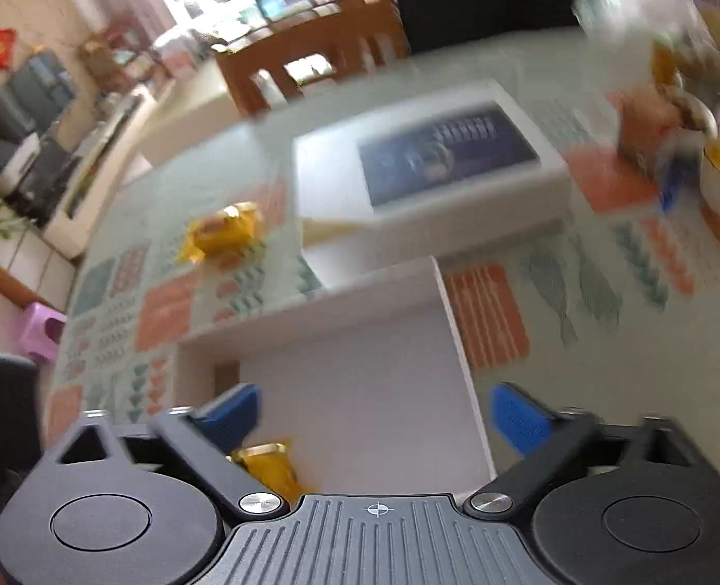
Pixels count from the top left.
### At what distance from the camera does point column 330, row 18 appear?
~653 mm

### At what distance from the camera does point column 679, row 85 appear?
~329 mm

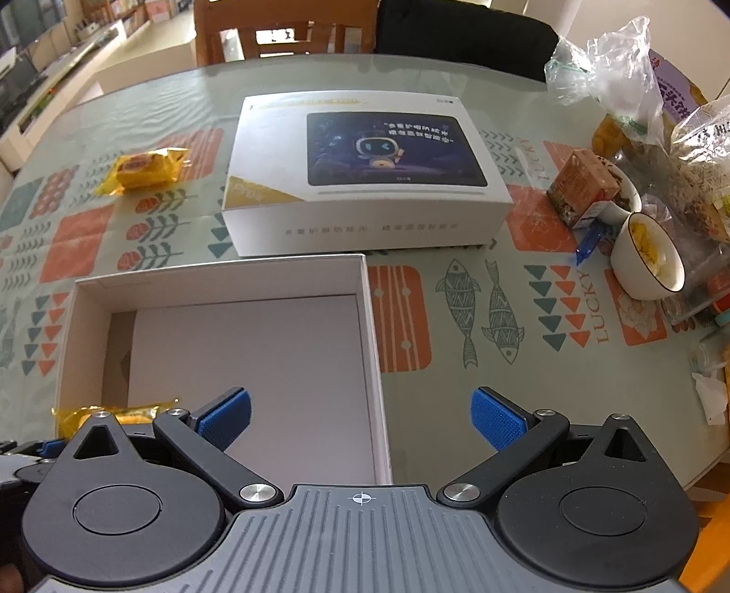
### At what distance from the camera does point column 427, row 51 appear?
~587 mm

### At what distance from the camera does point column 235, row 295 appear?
~274 mm

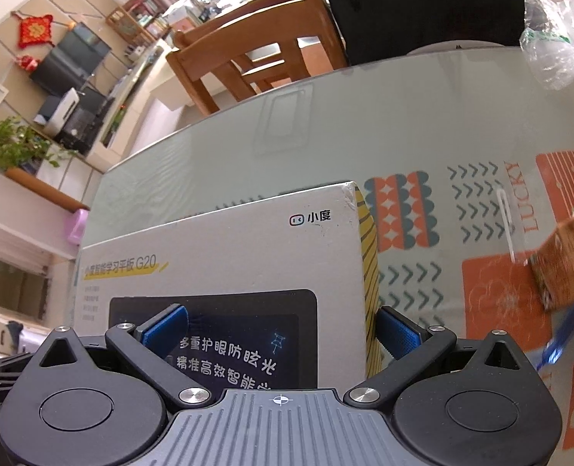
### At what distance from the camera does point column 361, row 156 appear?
~348 mm

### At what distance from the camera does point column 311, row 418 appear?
~48 mm

